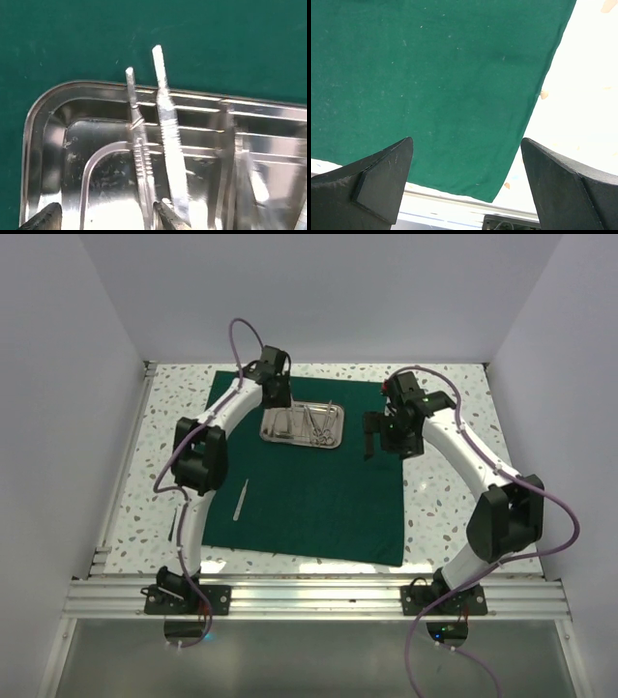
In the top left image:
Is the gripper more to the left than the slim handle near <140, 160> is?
Yes.

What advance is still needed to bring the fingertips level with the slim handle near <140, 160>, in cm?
About 4.7 centimeters, forward only.

